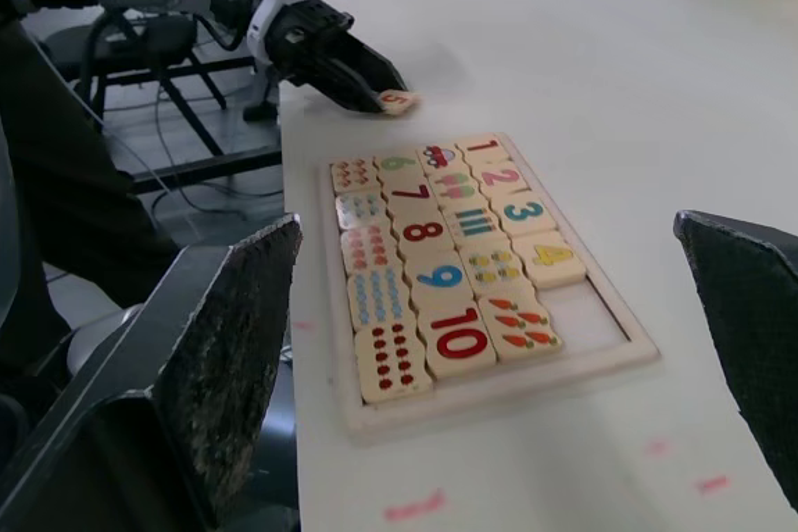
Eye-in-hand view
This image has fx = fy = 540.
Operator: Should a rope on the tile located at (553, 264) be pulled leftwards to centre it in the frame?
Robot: yes
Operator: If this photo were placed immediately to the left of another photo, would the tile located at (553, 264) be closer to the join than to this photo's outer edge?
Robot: yes
